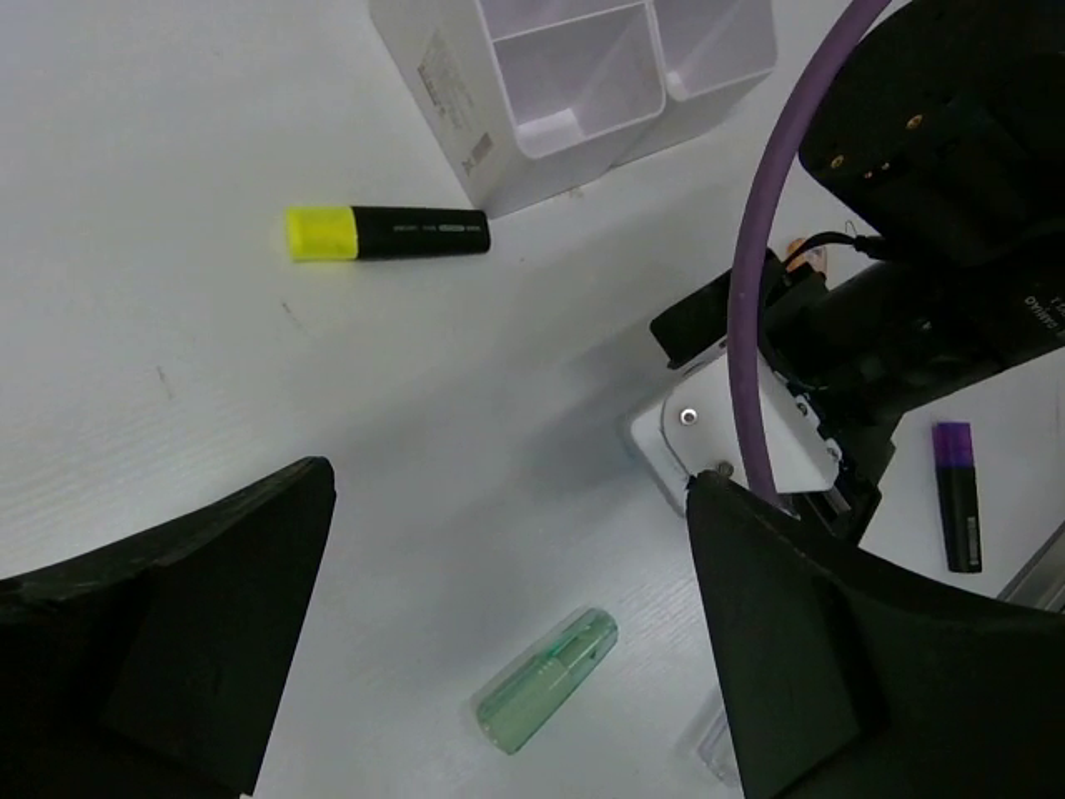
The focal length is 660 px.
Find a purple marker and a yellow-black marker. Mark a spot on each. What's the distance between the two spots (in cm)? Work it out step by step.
Purple marker: pixel (956, 466), depth ≈ 45.3 cm
Yellow-black marker: pixel (323, 233), depth ≈ 31.8 cm
Gap across the image ≈ 41.8 cm
Depth gap = 45.3 - 31.8 = 13.5 cm
Distance = √(gap across the image² + depth gap²) = √(41.8² + 13.5²) = 43.9 cm
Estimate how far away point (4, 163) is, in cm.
28.7
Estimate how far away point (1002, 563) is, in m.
0.472
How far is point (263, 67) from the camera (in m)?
0.338
